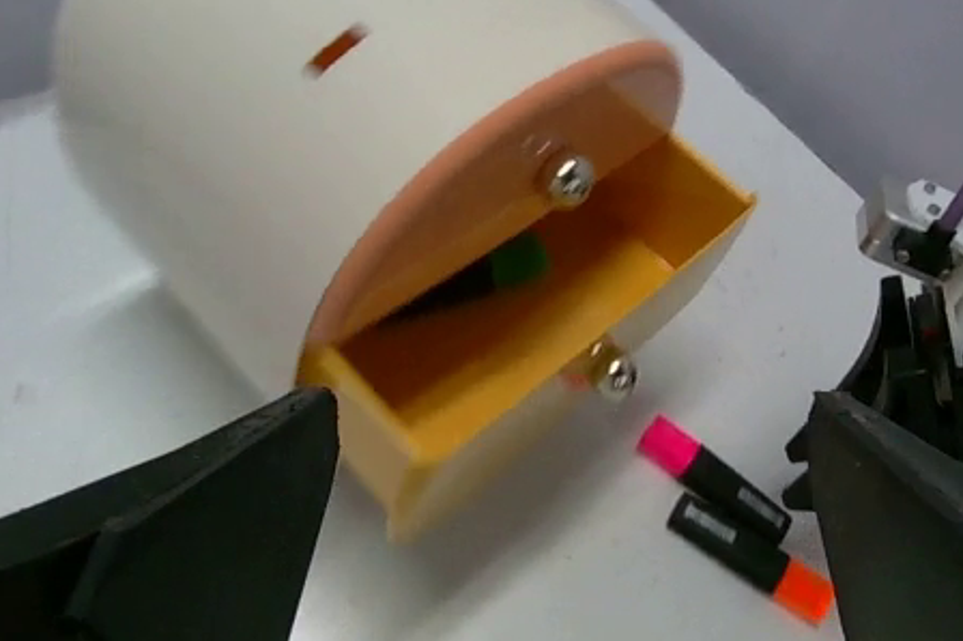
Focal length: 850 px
fingers to the silver round knob at x=564, y=175 how far
Use mm. Use a full sentence.
The Euclidean distance from the gripper fingertips to the silver round knob at x=564, y=175 is 192 mm.
